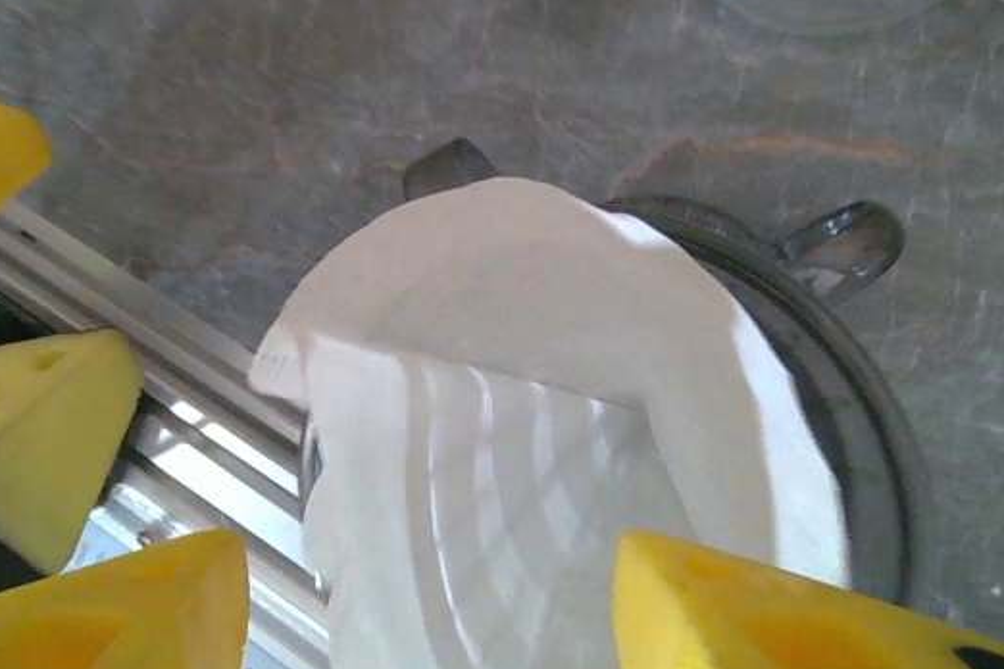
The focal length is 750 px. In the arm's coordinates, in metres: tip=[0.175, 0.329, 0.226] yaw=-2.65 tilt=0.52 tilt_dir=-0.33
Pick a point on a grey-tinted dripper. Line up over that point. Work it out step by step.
Grey-tinted dripper: pixel (853, 406)
Going straight down, the gripper lands at: (632, 335)
Gap right in the picture ≈ 0.052 m
Gap up in the picture ≈ 0.014 m (measured parallel to the ground, though from here the point appears below the landing spot)
Picture right, in the arm's axes = (cos(yaw), sin(yaw)) = (cos(-2.65), sin(-2.65)) = (-0.882, -0.472)
Picture up, in the arm's axes = (-sin(yaw), cos(yaw)) = (0.472, -0.882)
Move = gap right * picture right + gap up * picture up = 0.052 * (-0.882, -0.472) + 0.014 * (0.472, -0.882) = (-0.039, -0.037) m
Target = tip + move = (0.175, 0.329) + (-0.039, -0.037) = (0.136, 0.292) m
Distance to move = sqrt((-0.039)^2 + (-0.037)^2) = 0.054 m
Lined up before the move (within 0.02 m)? 0.054 >= 0.02, so no
